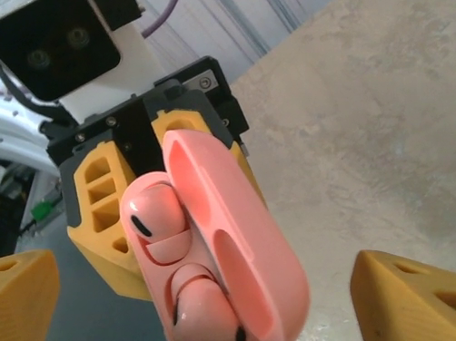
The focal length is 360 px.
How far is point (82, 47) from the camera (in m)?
0.145
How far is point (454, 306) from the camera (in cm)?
7.2
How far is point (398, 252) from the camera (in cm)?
32.4
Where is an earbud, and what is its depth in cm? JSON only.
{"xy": [206, 323], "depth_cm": 8.5}
